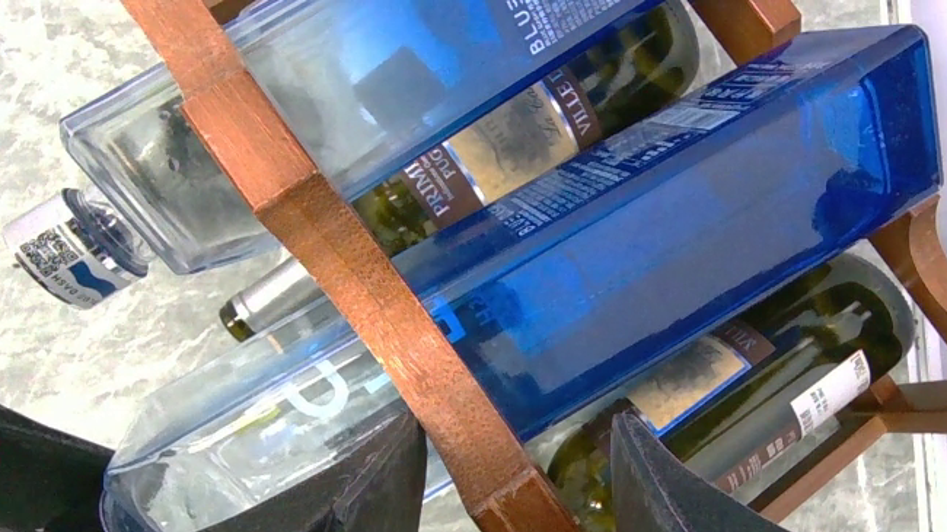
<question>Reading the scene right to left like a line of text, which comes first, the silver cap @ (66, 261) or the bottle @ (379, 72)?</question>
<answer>the bottle</answer>
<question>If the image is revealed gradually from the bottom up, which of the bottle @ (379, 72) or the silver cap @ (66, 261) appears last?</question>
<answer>the bottle</answer>
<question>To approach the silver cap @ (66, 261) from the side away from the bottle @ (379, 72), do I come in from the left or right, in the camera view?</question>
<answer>left</answer>
